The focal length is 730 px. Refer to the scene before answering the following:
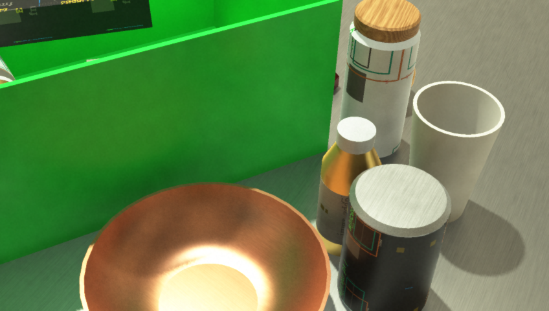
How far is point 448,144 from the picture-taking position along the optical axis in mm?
588

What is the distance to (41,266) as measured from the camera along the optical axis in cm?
61.2

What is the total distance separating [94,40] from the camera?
32.45 inches

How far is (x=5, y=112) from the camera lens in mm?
527

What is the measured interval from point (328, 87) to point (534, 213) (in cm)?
22.2

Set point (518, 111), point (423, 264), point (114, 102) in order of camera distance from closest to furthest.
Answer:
point (423, 264)
point (114, 102)
point (518, 111)

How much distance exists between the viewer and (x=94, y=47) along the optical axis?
32.69 inches

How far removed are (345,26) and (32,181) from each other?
0.468 meters

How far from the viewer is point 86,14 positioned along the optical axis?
2.133 ft

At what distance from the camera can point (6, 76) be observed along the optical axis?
0.594 meters

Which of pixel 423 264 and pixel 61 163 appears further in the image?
pixel 61 163

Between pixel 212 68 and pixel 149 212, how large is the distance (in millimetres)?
131

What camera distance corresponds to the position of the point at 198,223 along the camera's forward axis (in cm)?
62.9

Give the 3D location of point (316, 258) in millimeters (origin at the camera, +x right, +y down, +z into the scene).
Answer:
(33, 82, 580)

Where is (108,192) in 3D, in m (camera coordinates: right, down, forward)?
(-0.141, 0.032, 0.623)

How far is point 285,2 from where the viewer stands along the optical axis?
0.706 m

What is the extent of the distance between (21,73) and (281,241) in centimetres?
37.9

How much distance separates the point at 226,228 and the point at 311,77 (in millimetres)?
155

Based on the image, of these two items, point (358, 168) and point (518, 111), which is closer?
point (358, 168)

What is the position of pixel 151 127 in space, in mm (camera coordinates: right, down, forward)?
(-101, -23, 603)

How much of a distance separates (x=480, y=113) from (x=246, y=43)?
21.1 cm

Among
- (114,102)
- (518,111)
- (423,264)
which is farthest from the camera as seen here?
(518,111)
